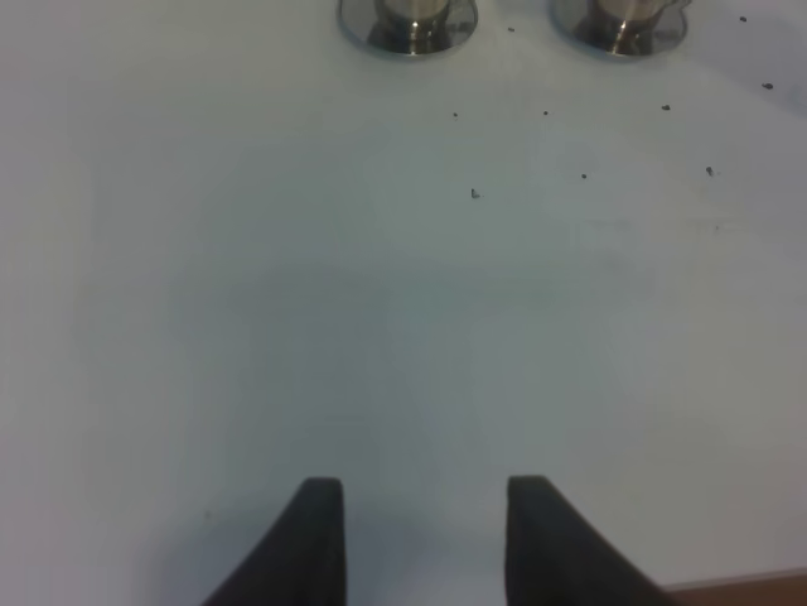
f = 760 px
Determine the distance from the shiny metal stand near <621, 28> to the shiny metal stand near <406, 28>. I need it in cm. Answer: 14.7
